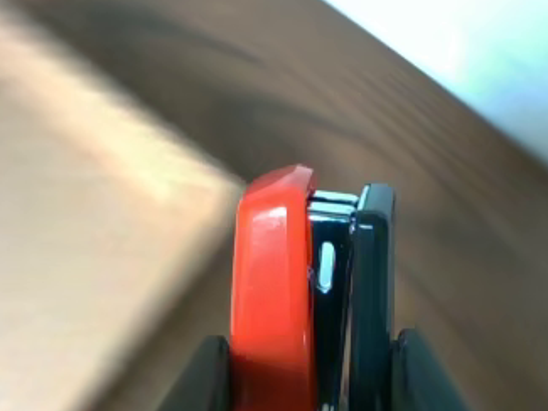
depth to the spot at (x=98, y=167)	30 cm
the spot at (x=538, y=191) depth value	33 cm
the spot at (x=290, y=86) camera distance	33 cm
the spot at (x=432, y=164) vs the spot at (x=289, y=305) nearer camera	the spot at (x=289, y=305)
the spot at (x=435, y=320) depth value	30 cm
